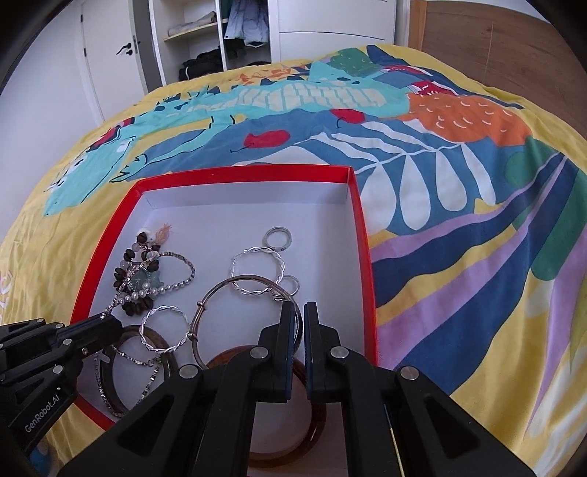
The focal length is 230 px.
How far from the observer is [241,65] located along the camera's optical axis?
117.2 cm

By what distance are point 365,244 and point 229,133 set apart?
275mm

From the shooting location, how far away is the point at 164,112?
0.44 metres

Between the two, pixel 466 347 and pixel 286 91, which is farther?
pixel 286 91

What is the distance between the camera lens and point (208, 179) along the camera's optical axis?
17.6 centimetres

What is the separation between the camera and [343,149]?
233 millimetres

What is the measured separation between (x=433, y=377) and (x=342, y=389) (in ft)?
0.26

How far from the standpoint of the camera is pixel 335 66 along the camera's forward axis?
59.4cm

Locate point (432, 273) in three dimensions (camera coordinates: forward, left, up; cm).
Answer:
(13.7, -9.2, -1.6)

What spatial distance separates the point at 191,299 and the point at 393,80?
1.980 ft

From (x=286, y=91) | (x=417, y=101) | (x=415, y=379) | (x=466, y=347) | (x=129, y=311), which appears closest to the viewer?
(x=415, y=379)

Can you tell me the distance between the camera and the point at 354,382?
0.202ft

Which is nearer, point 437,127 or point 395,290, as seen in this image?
point 395,290

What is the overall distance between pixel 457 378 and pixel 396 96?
494mm

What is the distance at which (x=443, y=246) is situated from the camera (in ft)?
0.49

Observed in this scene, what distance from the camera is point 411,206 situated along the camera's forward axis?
0.601 feet

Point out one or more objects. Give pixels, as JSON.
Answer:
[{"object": "twisted silver hoop", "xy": [257, 272]}, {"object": "wire bangle", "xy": [220, 294]}]

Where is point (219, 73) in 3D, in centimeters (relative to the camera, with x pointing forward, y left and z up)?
(71.9, 34.6, 77.4)
